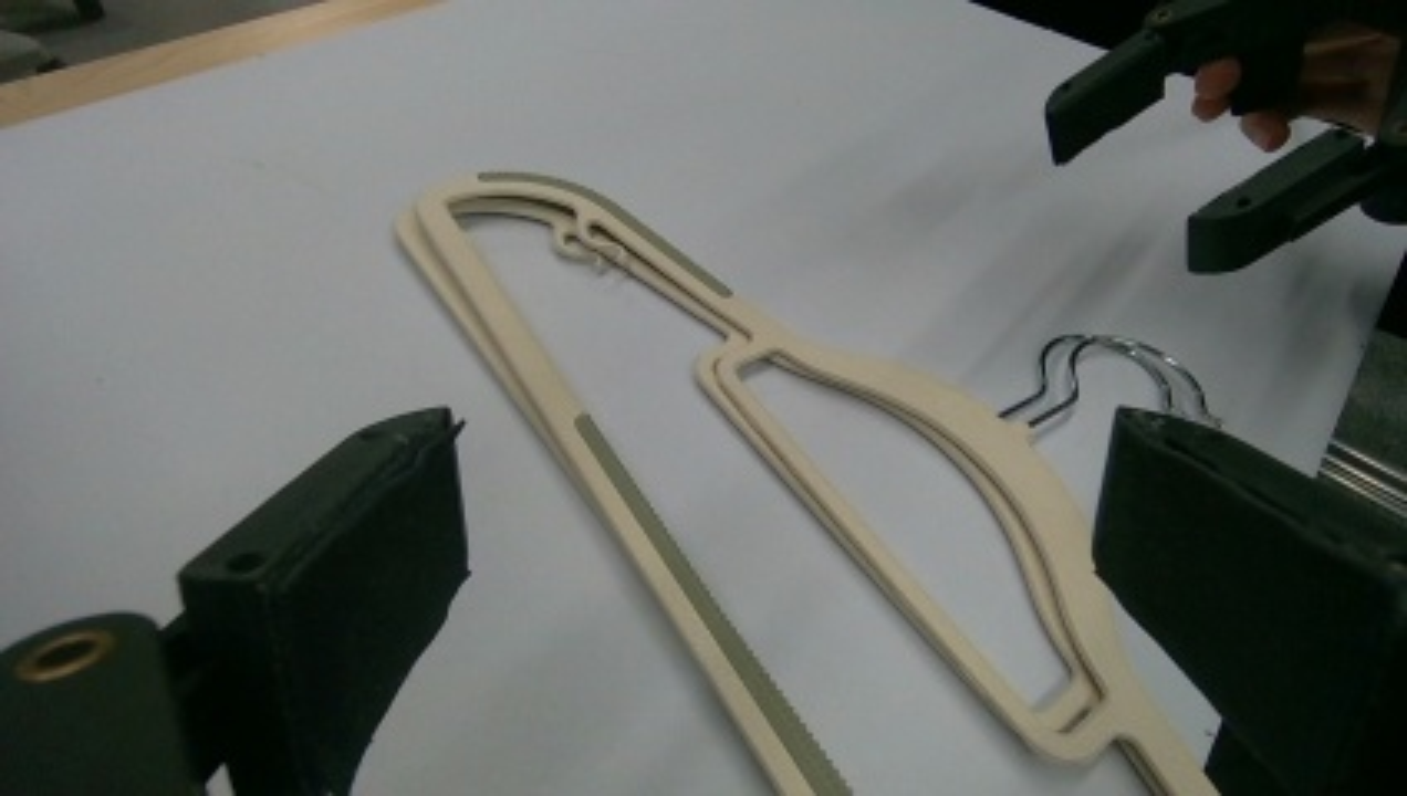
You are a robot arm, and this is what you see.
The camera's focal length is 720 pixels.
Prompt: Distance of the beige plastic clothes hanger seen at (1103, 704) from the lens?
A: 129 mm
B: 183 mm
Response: B

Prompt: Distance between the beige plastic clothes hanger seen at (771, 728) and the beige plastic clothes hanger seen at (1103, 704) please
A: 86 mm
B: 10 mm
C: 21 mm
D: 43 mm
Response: A

